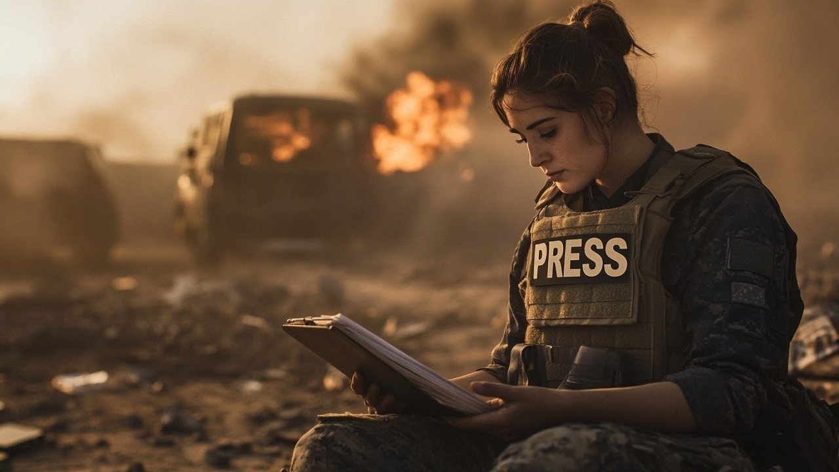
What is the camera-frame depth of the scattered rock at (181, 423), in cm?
449.2
